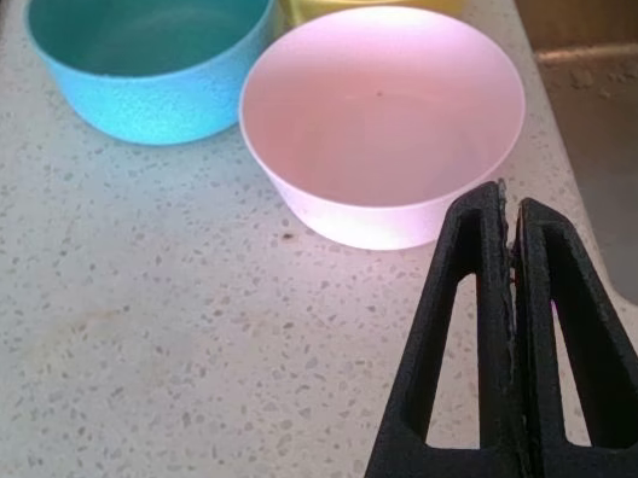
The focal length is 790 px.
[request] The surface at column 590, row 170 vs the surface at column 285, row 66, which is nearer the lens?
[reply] The surface at column 285, row 66.
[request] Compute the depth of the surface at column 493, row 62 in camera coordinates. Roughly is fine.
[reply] 34 centimetres.
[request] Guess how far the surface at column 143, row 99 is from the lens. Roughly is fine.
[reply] 35 centimetres.
